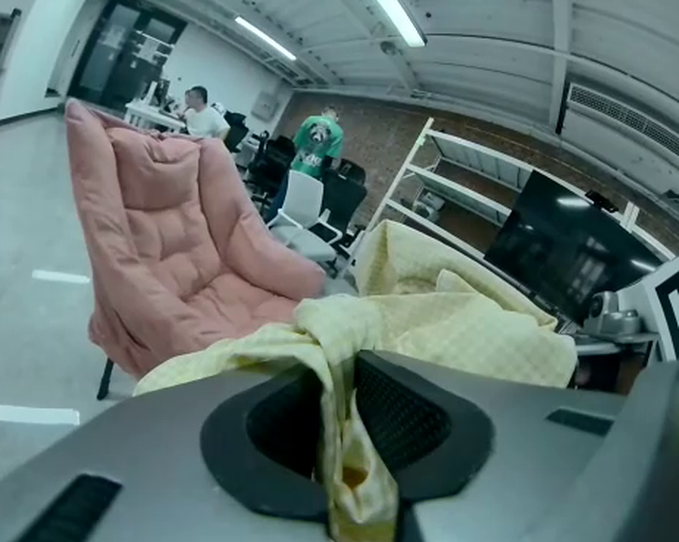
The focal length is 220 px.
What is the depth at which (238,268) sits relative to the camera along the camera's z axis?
0.77 m

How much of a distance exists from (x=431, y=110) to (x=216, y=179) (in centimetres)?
303.1

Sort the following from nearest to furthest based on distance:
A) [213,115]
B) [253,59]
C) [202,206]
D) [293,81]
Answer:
[202,206] < [213,115] < [253,59] < [293,81]

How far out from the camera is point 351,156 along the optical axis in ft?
10.67

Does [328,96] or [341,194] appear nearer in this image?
[341,194]

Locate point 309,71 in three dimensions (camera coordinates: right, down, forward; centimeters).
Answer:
(-66.2, -422.3, 357.3)

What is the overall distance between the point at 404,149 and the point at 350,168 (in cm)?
137.2

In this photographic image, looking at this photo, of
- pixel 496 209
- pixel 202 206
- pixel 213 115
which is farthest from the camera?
pixel 213 115

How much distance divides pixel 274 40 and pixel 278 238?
3477 millimetres

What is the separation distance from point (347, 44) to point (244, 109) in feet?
9.15

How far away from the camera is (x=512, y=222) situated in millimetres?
1210

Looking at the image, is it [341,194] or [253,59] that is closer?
[341,194]

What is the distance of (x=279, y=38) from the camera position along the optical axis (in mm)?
2482

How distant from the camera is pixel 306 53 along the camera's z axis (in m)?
2.88

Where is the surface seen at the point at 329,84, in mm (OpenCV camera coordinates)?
(-203, -3756, 3546)

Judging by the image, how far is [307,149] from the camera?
1.98 meters

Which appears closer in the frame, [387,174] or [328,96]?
[387,174]

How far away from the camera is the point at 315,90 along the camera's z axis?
3805 millimetres

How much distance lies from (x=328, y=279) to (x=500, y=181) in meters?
2.13

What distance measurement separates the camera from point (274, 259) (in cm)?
79.2

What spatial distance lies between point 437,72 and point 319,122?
182.0cm

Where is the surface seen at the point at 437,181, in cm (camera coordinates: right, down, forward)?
(91.5, -81.9, 184.7)

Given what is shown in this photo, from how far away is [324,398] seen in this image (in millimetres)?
97
